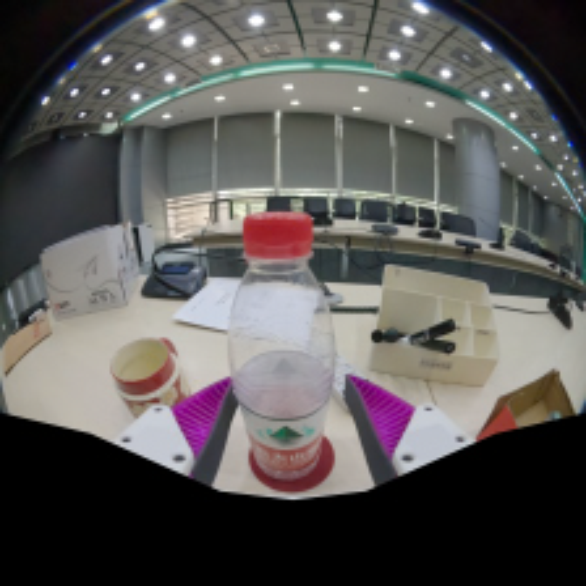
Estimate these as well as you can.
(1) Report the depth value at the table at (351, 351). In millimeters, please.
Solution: approx. 365mm
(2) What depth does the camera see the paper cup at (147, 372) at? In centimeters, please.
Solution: approx. 19cm
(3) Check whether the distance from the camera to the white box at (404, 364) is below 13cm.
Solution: no
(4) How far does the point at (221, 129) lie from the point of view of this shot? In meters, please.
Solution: approx. 3.94m
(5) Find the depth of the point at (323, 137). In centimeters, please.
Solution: approx. 416cm
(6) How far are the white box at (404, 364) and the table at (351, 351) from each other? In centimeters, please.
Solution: approx. 10cm
